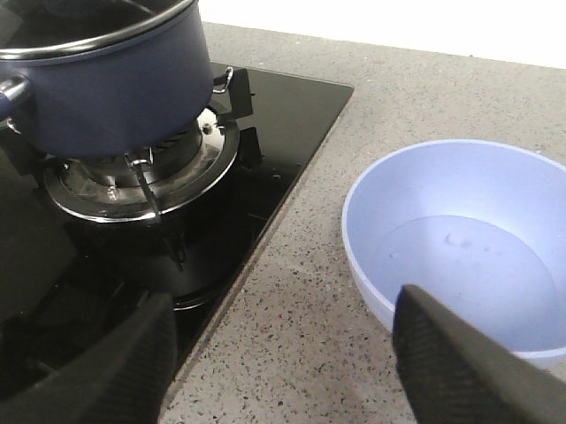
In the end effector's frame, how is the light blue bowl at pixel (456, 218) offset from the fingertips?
right 12.5 centimeters / down 5.0 centimeters / forward 19.0 centimeters
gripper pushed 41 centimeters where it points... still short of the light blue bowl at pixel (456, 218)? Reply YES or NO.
NO
